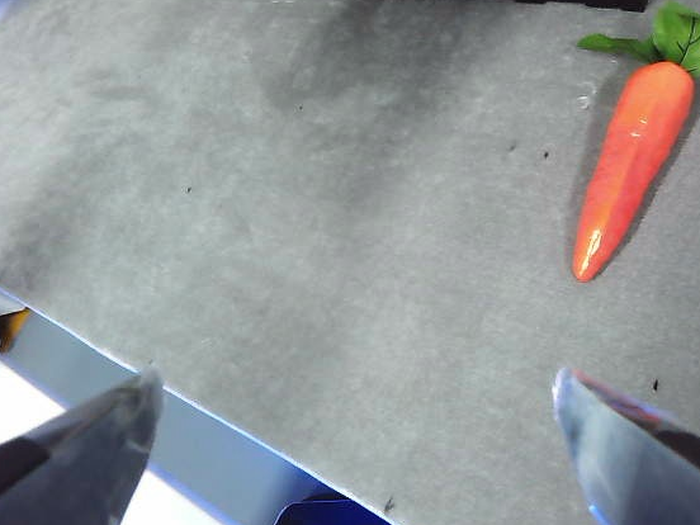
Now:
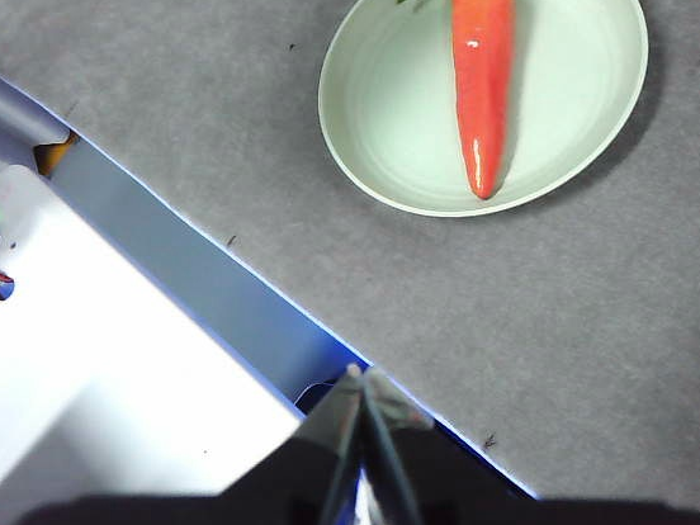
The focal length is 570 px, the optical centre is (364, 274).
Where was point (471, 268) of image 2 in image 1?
[356, 350]
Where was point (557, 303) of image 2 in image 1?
[429, 367]
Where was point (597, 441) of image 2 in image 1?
[479, 484]
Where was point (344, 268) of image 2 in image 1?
[249, 371]
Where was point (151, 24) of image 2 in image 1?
[70, 191]
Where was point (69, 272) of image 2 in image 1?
[4, 423]
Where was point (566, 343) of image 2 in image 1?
[441, 400]
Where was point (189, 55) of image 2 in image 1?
[104, 211]
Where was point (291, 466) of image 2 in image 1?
on the gripper
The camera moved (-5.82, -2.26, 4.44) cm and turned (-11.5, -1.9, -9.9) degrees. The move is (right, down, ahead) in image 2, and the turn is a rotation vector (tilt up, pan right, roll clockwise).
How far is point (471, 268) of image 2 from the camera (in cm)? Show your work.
In image 1: (356, 350)
Lens distortion: small
With the camera's turn undone = (356, 350) rotated by (11.5, 1.9, 9.9) degrees = (372, 235)
Disparity in x = 372 - 471 = -99 px
Pixels from centre = 372 - 364 = 8 px
Depth = (focal length * move right - pixels from centre * move ahead) / disparity = (570 * (-5.82) - 8 * 4.44) / (-99) = (-3317.4 - 35.52) / (-99) = -3352.92 / (-99) = 33.9 cm
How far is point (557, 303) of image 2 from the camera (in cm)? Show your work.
In image 1: (429, 367)
Lens distortion: small
With the camera's turn undone = (429, 367) rotated by (11.5, 1.9, 9.9) degrees = (440, 264)
Disparity in x = 440 - 557 = -117 px
Pixels from centre = 440 - 364 = 76 px
Depth = (focal length * move right - pixels from centre * move ahead) / disparity = (570 * (-5.82) - 76 * 4.44) / (-117) = (-3317.4 - 337.44) / (-117) = -3654.84 / (-117) = 31.2 cm
